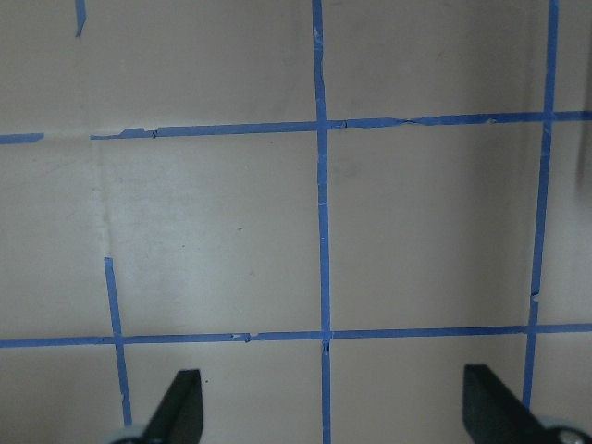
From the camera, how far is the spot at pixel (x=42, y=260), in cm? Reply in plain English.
The spot at pixel (x=42, y=260) lies at roughly 49.0 centimetres from the camera.

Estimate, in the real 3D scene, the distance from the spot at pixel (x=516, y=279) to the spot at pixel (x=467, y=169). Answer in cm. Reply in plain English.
Straight-line distance, the spot at pixel (x=516, y=279) to the spot at pixel (x=467, y=169): 14.0 centimetres.

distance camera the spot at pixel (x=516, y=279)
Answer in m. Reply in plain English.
Along the camera's viewing axis, the spot at pixel (x=516, y=279) is 0.485 metres out.

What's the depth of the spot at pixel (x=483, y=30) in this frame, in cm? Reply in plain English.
Along the camera's viewing axis, the spot at pixel (x=483, y=30) is 43.5 centimetres out.

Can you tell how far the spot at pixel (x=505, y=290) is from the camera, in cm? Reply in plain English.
The spot at pixel (x=505, y=290) sits 48.8 centimetres from the camera.

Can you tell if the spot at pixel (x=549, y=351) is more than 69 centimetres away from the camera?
nope

